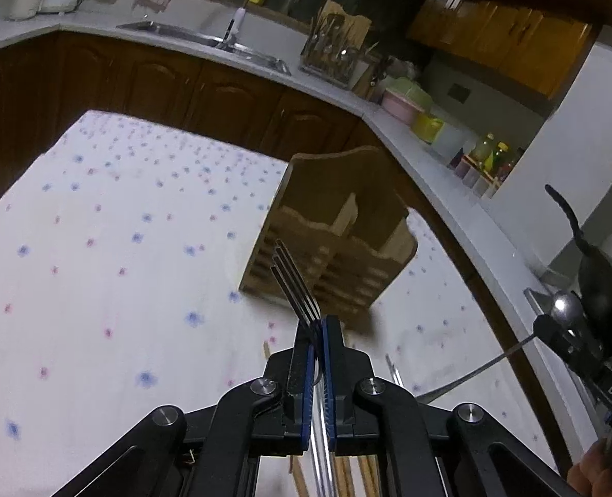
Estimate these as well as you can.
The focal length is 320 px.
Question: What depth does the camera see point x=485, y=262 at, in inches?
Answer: 23.5

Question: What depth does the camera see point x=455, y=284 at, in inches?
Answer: 22.0

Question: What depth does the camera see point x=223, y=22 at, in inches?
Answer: 52.1

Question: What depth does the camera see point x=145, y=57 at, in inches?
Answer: 37.8

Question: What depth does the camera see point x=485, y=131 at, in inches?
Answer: 50.1

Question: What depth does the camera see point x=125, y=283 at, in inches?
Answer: 10.8

